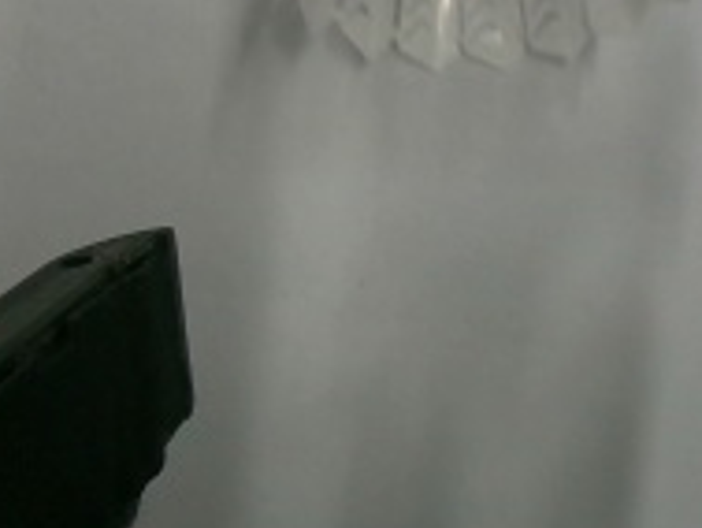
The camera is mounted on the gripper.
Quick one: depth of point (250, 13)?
146 millimetres.
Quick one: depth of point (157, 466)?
92 millimetres.
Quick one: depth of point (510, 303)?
148 millimetres.
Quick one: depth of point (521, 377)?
149 millimetres.
